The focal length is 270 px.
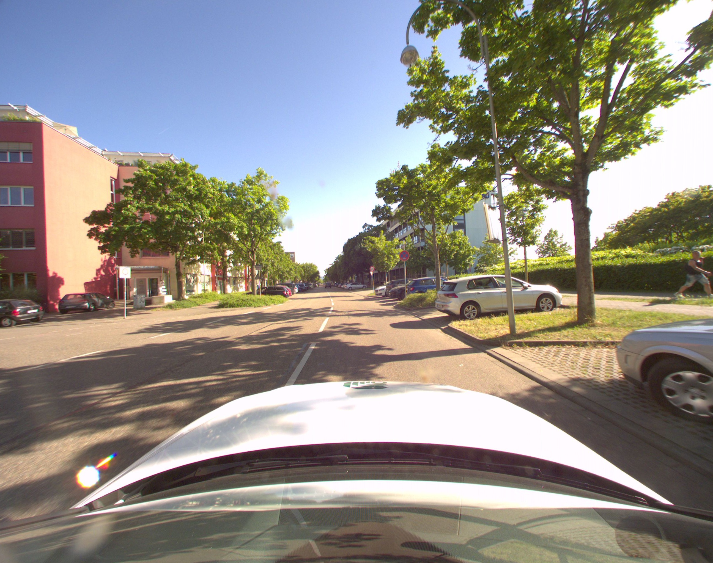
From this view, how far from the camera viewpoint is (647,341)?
301cm

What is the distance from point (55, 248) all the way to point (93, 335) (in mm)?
19722

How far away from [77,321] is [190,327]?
1023 cm

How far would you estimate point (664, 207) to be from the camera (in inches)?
904

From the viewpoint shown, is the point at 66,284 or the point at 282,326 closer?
the point at 282,326

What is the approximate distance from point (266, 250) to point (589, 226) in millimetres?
40152

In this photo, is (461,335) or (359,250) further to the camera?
(359,250)

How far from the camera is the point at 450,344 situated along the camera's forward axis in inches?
249

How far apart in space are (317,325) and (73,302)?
71.2 ft

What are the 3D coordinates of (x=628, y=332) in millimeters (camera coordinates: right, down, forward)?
(3261, 634, 3257)

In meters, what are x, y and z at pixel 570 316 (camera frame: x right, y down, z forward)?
(5.38, 0.92, 6.86)

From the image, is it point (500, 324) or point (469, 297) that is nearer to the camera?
point (500, 324)

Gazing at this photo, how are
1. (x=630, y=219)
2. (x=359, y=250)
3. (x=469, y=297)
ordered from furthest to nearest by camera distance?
1. (x=359, y=250)
2. (x=630, y=219)
3. (x=469, y=297)

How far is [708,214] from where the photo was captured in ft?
62.2

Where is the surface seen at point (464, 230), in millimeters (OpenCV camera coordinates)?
(18539, -8842, 48211)

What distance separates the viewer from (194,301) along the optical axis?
2188 centimetres

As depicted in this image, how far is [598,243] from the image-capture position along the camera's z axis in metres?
40.6

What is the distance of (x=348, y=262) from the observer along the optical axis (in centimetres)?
6182

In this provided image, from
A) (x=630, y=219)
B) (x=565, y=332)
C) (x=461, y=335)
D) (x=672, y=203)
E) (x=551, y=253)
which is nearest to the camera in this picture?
(x=565, y=332)

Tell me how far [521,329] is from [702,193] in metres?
26.7

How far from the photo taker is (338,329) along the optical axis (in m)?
8.35

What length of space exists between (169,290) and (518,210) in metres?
33.9

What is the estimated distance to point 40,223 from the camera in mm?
21149
